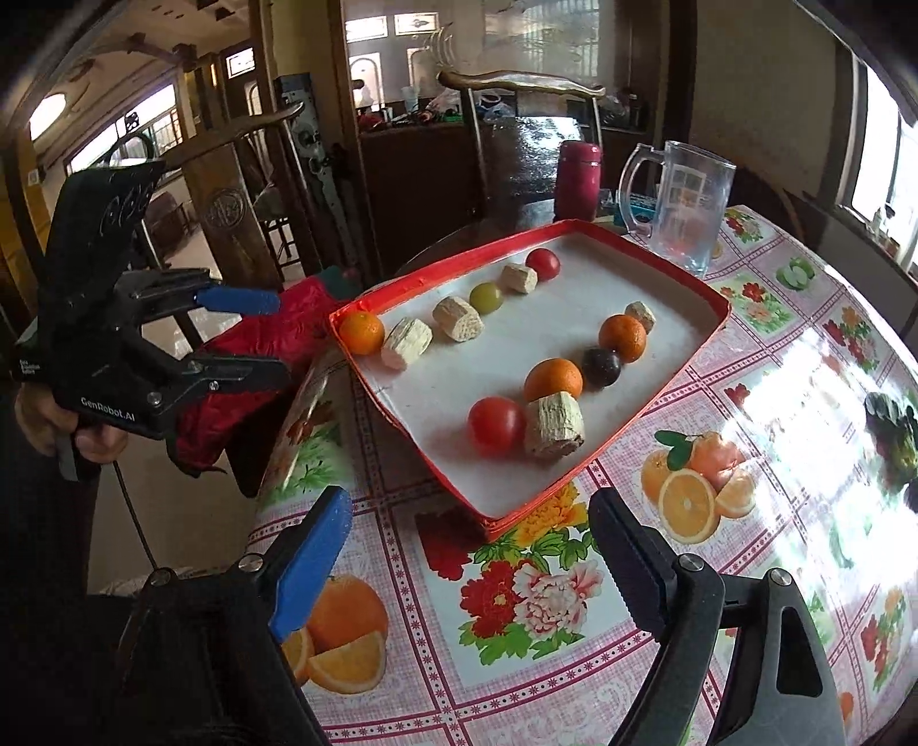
<question>Suppose a depth sensor's output is colored so far things are bright and near things are dark. Which of the tomato near <495, 418> or the green fruit near <486, 299> shows up brighter?
Options: the green fruit | the tomato</question>
<answer>the green fruit</answer>
<question>Would the tomato near <495, 418> need a longer hook than the green fruit near <486, 299> to pull it in to the camera?
Options: yes | no</question>
<answer>no</answer>
